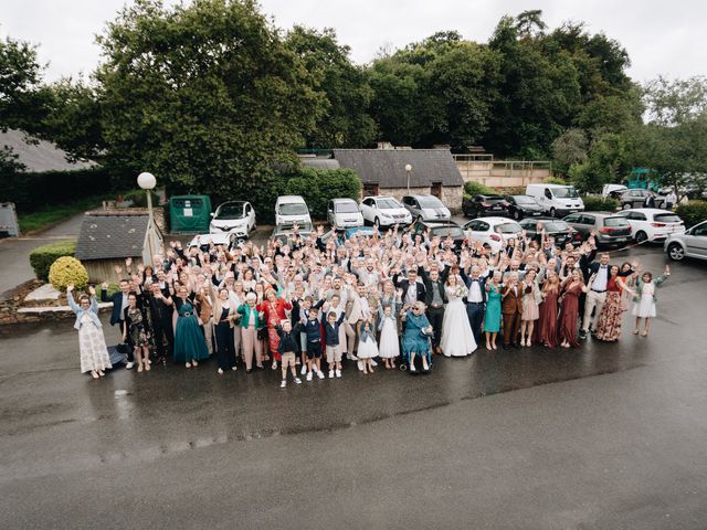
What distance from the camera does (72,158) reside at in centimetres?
2498

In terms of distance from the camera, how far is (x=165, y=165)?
2127cm

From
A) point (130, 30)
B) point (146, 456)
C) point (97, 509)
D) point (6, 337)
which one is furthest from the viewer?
point (130, 30)

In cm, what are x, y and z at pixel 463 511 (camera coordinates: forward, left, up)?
(489, -122, -275)

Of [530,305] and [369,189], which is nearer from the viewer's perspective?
[530,305]

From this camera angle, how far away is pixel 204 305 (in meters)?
8.45

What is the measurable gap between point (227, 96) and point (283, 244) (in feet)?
35.2

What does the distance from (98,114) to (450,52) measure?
35.0 metres

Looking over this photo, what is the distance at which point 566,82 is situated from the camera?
156 ft

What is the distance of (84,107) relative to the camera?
843 inches

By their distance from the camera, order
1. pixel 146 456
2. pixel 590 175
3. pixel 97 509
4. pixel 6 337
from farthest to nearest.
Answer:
1. pixel 590 175
2. pixel 6 337
3. pixel 146 456
4. pixel 97 509

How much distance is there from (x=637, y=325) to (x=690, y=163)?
15.5 metres

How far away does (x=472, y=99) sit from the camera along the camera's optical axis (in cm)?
4384

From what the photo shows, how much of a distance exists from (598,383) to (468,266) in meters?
3.64

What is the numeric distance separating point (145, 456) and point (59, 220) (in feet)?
84.2

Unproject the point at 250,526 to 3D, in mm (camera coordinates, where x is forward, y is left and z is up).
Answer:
(4754, 1117, -2826)

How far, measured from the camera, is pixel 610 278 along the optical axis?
30.5 feet

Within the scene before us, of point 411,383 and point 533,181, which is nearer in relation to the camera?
point 411,383

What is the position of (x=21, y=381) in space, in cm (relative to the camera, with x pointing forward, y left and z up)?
(812, 613, -215)

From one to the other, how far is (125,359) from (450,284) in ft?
21.5

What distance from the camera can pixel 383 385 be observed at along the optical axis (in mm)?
7695

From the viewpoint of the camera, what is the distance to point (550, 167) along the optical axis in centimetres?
3925

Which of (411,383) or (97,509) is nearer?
(97,509)
